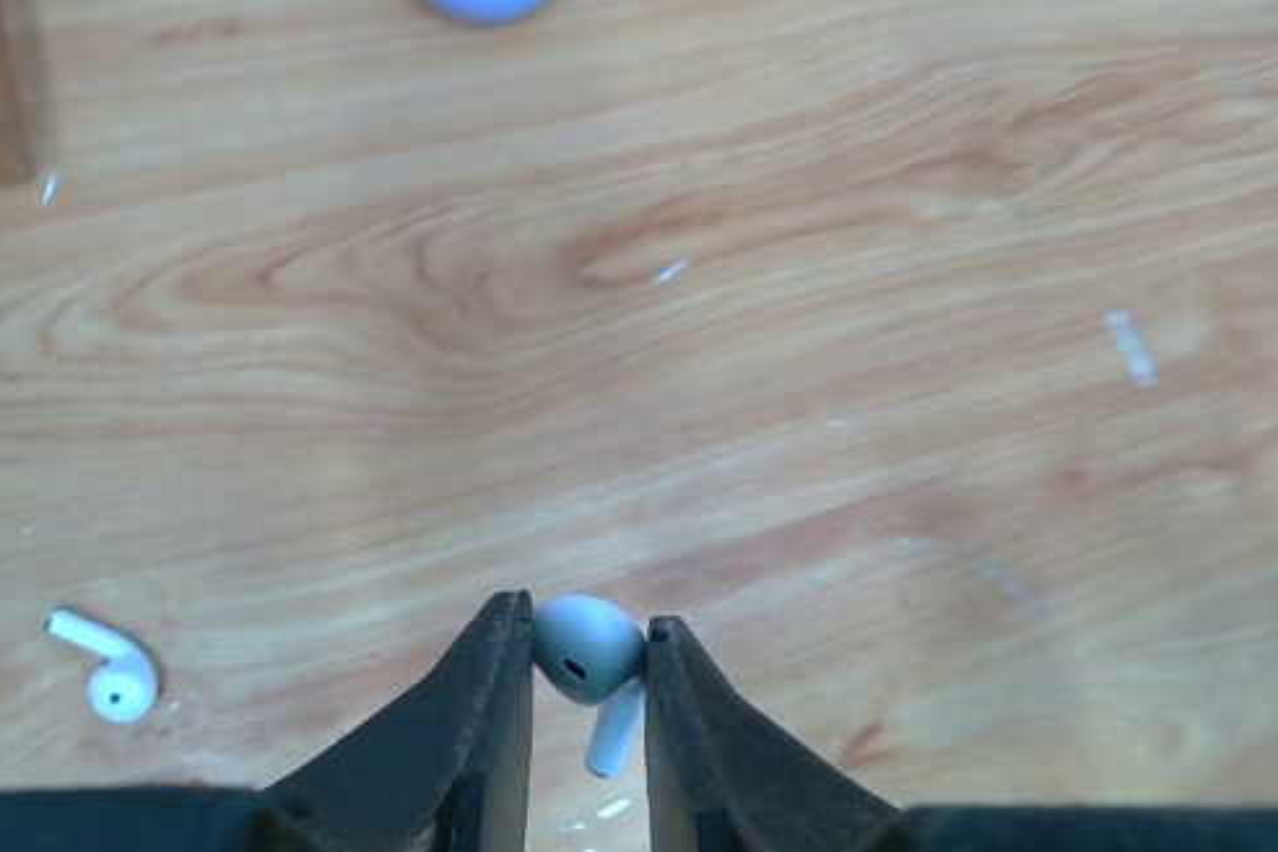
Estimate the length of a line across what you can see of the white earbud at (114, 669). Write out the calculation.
Real size ≈ 2.9 cm
Edge pixels: (82, 615), (141, 716)
Size in pixels = √((141 - 82)² + (716 - 615)²) = 117 px
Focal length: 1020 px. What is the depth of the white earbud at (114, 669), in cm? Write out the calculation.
Distance = focal length · real size / size in pixels = 1020 · 2.9 / 117 = 25.3 cm
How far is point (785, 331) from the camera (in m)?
0.299
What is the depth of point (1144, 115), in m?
0.332
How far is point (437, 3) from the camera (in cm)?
27.2
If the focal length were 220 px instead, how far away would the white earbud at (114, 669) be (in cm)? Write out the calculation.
Distance = focal length · real size / size in pixels = 220 · 2.9 / 117 = 5.5 cm
